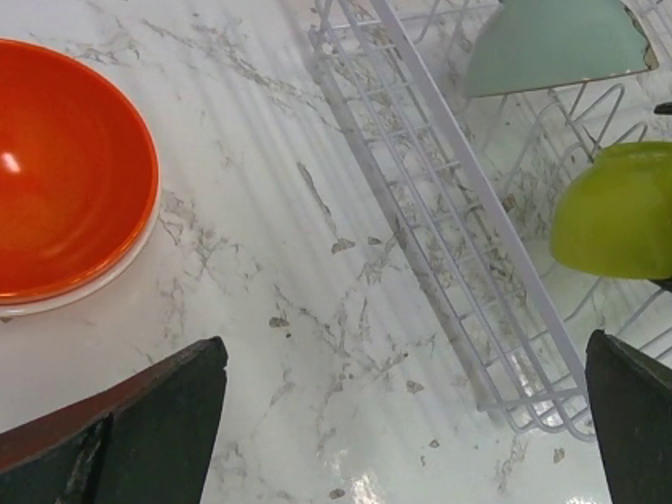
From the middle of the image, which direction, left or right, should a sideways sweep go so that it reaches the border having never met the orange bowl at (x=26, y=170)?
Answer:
right
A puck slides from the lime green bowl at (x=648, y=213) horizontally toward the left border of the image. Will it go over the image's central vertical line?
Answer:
yes
